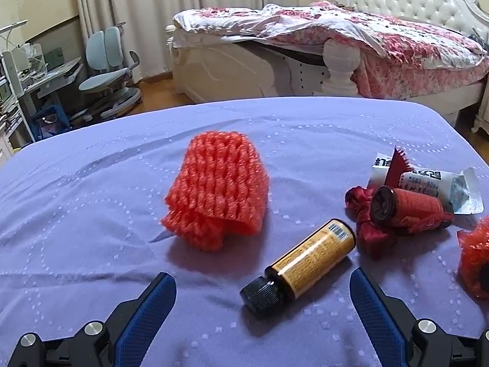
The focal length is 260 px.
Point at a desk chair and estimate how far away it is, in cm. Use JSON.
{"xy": [110, 65], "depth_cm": 176.2}
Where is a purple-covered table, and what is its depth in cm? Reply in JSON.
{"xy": [45, 242], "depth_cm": 17.3}
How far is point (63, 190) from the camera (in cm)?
22.4
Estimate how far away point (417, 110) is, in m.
0.293
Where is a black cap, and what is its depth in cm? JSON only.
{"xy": [262, 296], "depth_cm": 12.1}
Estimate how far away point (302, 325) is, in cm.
12.5
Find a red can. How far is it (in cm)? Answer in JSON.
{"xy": [410, 208], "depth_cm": 13.1}
